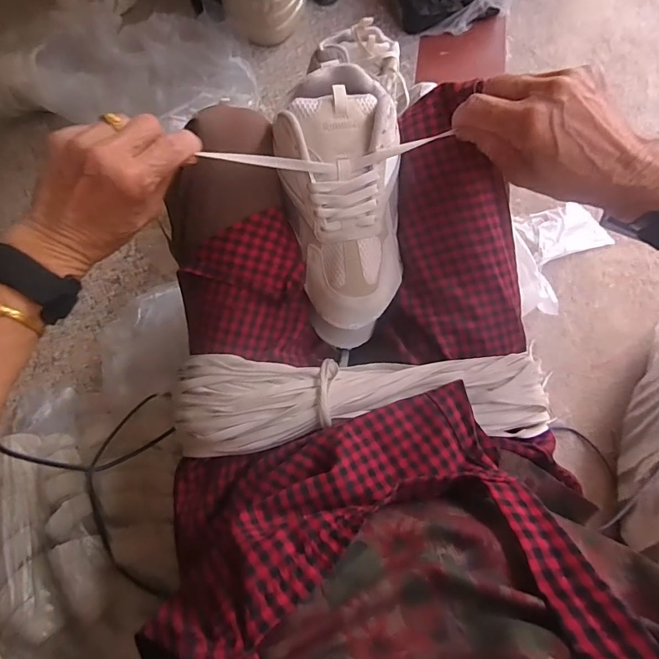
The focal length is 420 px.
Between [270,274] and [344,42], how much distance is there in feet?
1.47

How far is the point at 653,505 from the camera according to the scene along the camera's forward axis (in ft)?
2.10

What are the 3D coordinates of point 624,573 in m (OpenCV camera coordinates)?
(0.178, 0.147, 0.251)

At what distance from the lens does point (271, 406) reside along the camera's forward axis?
0.35 metres

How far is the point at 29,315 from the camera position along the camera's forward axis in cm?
27.1

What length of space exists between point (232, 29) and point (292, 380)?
1028mm

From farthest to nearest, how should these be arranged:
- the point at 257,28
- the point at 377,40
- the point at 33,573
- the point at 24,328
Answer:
the point at 257,28
the point at 377,40
the point at 33,573
the point at 24,328

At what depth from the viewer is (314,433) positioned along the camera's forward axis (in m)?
0.34

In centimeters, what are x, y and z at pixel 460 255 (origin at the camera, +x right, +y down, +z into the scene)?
(11.4, -6.4, 36.0)

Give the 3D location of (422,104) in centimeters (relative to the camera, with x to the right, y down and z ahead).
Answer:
(8.3, -20.1, 37.1)

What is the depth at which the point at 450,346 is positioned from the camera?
1.201 feet

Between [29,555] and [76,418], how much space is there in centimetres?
21.8

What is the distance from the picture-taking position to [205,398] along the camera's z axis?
363mm

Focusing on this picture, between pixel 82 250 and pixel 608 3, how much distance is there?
4.824 ft

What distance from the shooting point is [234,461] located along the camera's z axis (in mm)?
360

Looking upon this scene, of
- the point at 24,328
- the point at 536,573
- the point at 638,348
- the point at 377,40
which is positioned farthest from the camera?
the point at 638,348

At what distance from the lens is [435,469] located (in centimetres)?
30.2

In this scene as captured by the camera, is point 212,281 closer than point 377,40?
Yes

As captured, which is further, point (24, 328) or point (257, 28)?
point (257, 28)

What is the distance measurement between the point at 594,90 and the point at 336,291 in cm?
22.6

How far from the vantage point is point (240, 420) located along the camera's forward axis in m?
0.36

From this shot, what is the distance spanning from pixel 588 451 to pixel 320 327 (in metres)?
0.64

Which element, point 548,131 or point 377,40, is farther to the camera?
point 377,40
